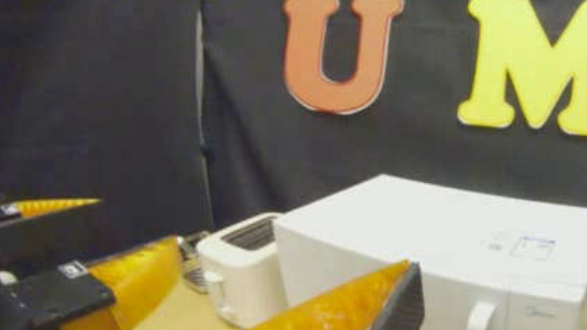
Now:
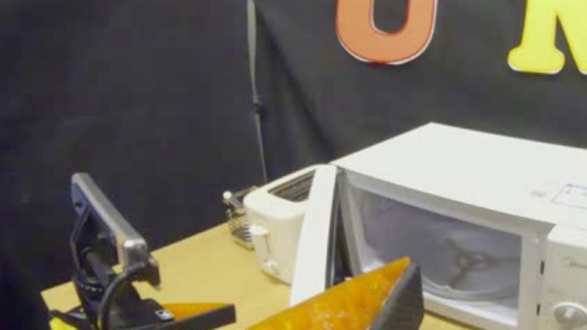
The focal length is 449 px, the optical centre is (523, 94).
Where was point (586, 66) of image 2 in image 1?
[535, 120]
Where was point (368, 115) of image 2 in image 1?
[316, 165]
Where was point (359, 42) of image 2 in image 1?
[308, 90]
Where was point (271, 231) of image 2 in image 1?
[226, 278]
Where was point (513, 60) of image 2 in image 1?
[463, 114]
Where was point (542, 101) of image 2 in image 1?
[492, 154]
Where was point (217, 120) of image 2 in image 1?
[164, 161]
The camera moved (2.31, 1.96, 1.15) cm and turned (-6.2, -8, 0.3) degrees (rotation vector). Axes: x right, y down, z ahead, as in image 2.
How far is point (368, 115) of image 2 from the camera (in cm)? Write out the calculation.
Match in image 1: (316, 165)
Lens distortion: too large to triangulate
Depth by eye ≈ 104.6 cm
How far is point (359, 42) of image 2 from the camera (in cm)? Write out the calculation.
Match in image 1: (308, 90)
Lens distortion: too large to triangulate
Depth by eye ≈ 102.7 cm
